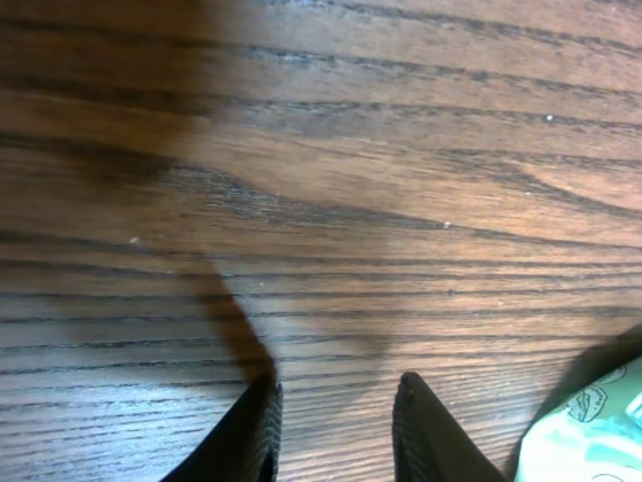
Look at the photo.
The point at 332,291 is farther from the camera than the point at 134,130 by 2.7 centimeters.
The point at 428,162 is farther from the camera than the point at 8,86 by 2.5 centimeters.
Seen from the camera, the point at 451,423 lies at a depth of 7.1 centimeters.
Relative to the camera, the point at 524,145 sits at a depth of 8.4 centimeters.
